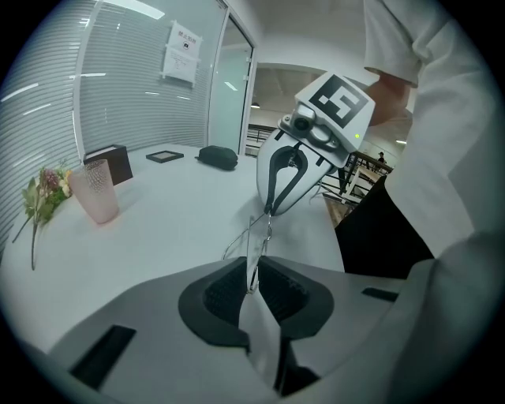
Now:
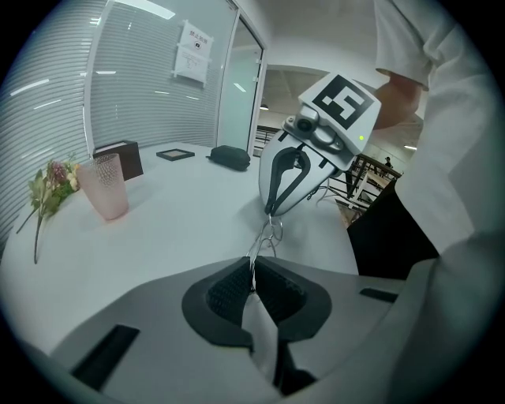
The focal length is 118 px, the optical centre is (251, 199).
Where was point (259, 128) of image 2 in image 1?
[250, 126]
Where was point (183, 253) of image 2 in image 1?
[171, 254]
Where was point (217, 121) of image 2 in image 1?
[207, 121]
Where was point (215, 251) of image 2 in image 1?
[202, 251]
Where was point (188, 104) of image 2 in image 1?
[177, 105]
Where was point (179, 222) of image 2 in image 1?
[167, 224]
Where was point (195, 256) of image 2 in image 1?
[182, 256]
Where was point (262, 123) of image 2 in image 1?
[253, 121]
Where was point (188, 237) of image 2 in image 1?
[176, 238]
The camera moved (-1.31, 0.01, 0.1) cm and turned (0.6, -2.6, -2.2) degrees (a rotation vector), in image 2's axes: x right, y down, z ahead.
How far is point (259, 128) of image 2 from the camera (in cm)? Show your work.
Match in image 1: (250, 126)
Lens distortion: too large to triangulate
Estimated depth ≈ 205.6 cm
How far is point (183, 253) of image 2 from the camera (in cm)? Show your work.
Match in image 1: (171, 254)
Lens distortion: too large to triangulate
Estimated depth ≈ 12.6 cm
